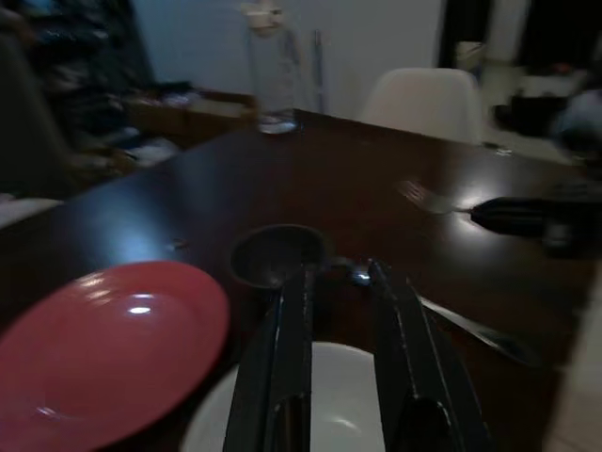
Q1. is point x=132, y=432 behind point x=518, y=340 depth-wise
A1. No.

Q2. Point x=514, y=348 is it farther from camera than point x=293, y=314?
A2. Yes.

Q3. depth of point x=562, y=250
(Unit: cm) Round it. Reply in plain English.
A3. I'd say 29 cm.

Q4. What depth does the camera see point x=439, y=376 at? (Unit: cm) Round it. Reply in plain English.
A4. 7 cm from the camera.

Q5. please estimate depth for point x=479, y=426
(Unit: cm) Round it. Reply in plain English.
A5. It's roughly 6 cm from the lens.

